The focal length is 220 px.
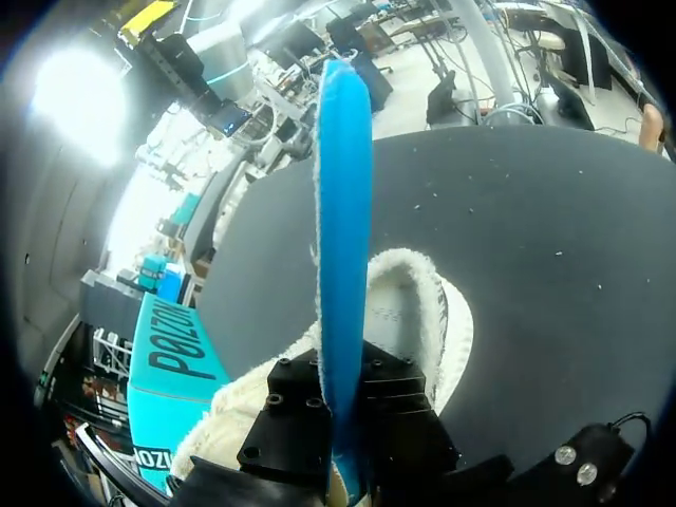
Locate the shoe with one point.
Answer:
(417, 318)

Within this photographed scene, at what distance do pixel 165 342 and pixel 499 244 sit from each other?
43.2cm

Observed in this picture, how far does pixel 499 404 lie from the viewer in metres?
0.086

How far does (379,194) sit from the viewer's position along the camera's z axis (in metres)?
0.215

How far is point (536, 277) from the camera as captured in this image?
0.327 feet

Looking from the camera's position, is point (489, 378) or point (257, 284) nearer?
point (489, 378)

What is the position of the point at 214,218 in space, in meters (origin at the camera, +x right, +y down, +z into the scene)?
(-0.664, -0.218, 0.991)

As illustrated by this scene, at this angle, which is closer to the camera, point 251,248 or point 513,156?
point 513,156

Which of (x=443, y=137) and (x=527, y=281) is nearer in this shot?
(x=527, y=281)

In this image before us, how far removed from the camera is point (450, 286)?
13.5 cm

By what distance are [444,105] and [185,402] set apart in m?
1.169

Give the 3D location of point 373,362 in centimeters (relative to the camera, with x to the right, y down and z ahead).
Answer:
(1.2, 4.2, 8.6)

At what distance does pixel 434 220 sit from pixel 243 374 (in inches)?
11.39

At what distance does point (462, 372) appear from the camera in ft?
0.354

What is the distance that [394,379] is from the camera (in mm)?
73

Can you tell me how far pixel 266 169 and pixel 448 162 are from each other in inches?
122.25

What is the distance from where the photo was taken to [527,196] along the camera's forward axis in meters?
0.117

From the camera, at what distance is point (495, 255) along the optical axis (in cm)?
12.3

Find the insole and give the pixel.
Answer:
(340, 211)
